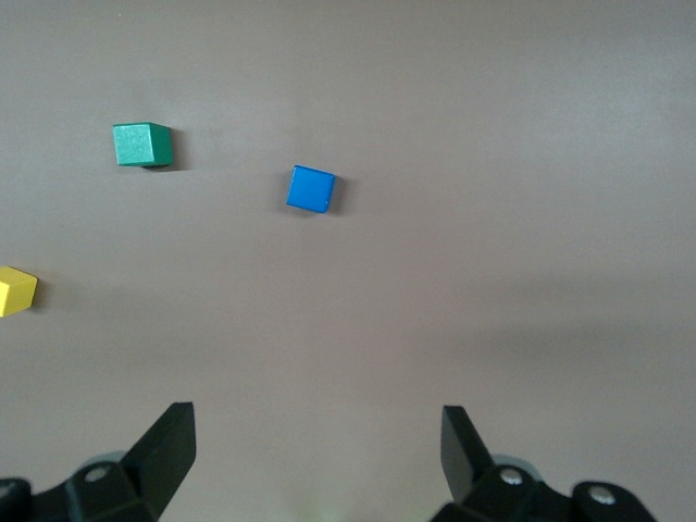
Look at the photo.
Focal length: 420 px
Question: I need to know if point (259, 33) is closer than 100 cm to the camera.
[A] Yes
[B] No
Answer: A

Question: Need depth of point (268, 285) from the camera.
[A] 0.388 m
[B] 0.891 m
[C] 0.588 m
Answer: C

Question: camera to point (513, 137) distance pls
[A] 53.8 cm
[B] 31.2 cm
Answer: A

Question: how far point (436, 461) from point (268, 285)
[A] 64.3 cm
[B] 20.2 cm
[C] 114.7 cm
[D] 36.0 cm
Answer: D

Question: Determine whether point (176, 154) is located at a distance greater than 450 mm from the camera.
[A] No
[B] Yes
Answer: B

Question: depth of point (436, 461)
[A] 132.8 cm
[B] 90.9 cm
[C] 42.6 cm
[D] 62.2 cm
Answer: D

